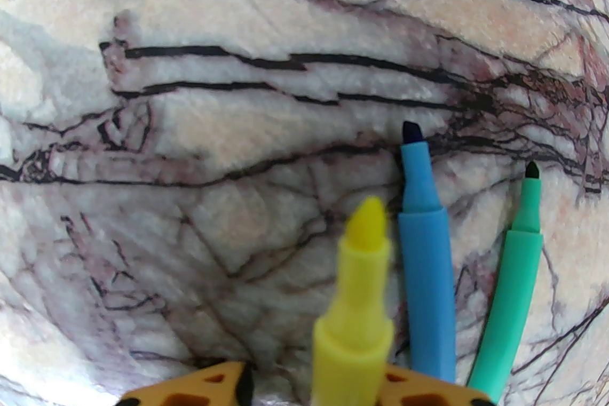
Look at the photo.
[request] how much do we translate the arm in the plane perpendicular to the gripper's axis to target the blue pen at column 423, row 221
A) 0.030 meters right, 0.029 meters up
B) 0.030 meters left, 0.029 meters up
C) 0.030 meters right, 0.029 meters down
D) 0.030 meters left, 0.029 meters down
[reply] A)
[request] Determine the lateral and vertical displacement of the end effector required to align it with the green pen at column 523, row 246 in the end effector's frame.
A) 0.073 meters left, 0.013 meters up
B) 0.073 meters right, 0.013 meters up
[reply] B)
[request] With 0.011 meters more along my pointing direction, would I still be short of the green pen at column 523, row 246?
A) Yes
B) No
[reply] A)
[request] Give the along-axis distance from the fingertip plane to the blue pen at column 423, row 221. Measure in m.
[reply] 0.021 meters
